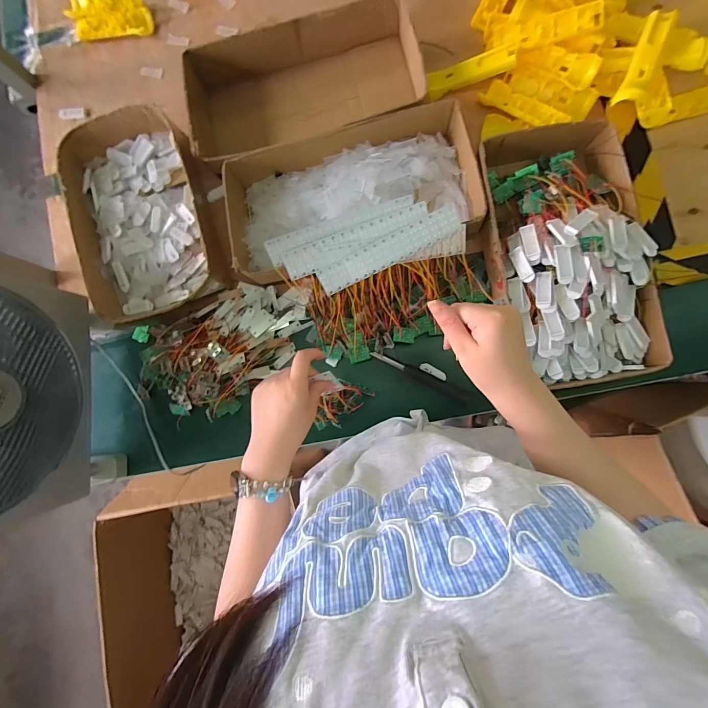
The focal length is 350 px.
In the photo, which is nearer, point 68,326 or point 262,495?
point 262,495

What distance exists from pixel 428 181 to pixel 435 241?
0.14 meters

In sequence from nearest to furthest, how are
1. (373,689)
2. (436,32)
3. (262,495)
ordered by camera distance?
1. (373,689)
2. (262,495)
3. (436,32)

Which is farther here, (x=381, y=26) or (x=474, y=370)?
(x=381, y=26)

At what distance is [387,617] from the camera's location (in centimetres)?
18.8

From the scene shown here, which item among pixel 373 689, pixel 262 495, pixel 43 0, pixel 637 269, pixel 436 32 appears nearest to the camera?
pixel 373 689

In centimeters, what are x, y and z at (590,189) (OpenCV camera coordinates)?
(37.5, -26.1, 55.6)

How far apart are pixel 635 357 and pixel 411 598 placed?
0.56m

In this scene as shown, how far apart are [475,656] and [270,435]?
25.7 centimetres

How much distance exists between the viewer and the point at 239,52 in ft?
2.15

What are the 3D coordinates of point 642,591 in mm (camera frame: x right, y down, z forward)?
(144, 118, 174)

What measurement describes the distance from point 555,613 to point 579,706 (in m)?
0.03

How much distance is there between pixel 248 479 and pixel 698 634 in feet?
1.08

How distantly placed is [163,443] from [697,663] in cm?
72.0

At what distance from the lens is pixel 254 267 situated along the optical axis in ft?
2.05

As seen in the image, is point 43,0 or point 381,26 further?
point 43,0

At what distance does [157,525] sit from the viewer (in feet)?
3.79

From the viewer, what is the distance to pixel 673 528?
278 mm

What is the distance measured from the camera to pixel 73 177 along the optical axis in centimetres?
65.3

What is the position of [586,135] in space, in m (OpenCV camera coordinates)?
(0.383, -0.361, 0.578)

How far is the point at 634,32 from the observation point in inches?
24.14

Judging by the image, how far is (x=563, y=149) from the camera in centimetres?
60.0

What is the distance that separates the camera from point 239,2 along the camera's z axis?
0.72 m
